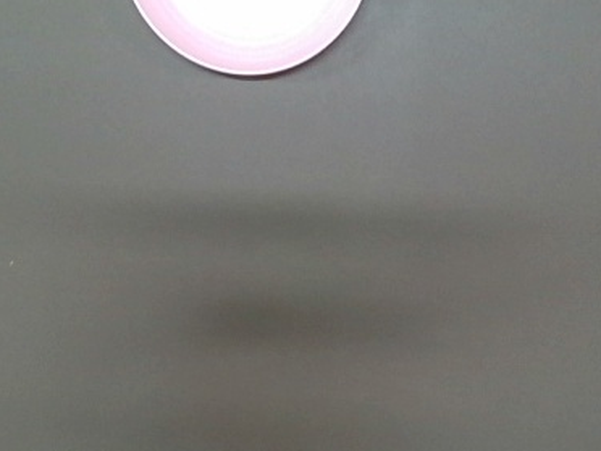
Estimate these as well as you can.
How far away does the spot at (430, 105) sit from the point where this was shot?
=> 53.0 centimeters
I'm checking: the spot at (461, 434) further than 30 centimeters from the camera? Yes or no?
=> yes
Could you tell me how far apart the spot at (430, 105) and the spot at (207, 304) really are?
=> 26.4 centimeters
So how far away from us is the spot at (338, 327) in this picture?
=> 57.3 centimeters
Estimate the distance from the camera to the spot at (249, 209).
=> 55.1 centimeters
